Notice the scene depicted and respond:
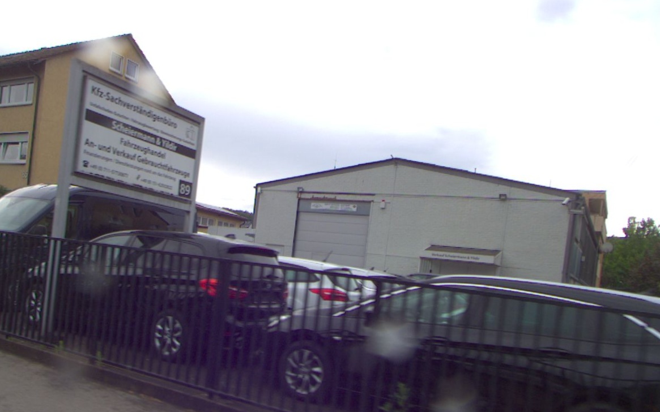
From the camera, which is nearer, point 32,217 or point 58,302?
point 58,302

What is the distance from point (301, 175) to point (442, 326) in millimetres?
24024

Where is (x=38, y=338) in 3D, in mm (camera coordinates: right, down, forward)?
(-3849, 1662, 6890)

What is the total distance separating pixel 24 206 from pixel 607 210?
51.5m

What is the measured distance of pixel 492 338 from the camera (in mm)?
4825

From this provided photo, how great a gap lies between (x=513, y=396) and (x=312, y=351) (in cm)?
193

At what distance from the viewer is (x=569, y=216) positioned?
23425mm

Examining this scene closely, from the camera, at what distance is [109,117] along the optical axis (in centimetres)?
775

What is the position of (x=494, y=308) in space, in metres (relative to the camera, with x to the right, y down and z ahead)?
(1.18, 0.72, 4.16)

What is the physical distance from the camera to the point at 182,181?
926 cm

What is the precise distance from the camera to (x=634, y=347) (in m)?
4.53

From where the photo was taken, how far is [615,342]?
4.61 m

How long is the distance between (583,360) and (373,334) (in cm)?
146

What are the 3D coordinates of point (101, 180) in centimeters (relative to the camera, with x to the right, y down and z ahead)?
(-325, -36, 772)

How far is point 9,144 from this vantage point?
27.3 meters

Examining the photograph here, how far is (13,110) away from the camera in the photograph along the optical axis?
2662 centimetres

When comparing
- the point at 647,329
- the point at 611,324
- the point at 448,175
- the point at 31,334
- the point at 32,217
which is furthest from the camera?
the point at 448,175

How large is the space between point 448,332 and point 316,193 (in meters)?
23.6

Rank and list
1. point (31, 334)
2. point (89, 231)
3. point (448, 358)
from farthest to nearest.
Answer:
point (89, 231) > point (31, 334) > point (448, 358)

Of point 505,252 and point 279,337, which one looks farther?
point 505,252

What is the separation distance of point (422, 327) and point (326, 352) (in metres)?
1.52

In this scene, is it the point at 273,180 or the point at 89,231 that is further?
the point at 273,180

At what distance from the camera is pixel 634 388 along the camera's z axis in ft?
14.3
